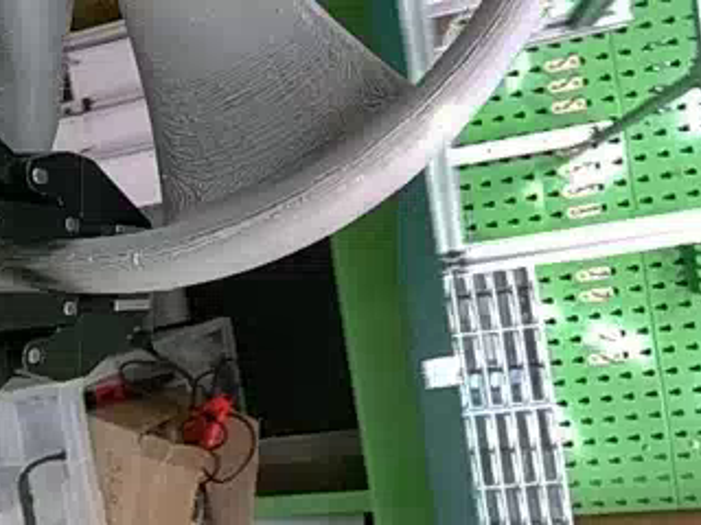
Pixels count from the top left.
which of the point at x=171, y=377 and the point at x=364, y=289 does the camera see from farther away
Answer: the point at x=171, y=377
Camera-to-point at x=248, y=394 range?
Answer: 130.1 cm
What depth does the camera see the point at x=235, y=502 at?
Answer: 83.4 cm
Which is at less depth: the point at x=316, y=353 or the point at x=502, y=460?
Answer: the point at x=502, y=460
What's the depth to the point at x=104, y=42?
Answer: 88.1 cm
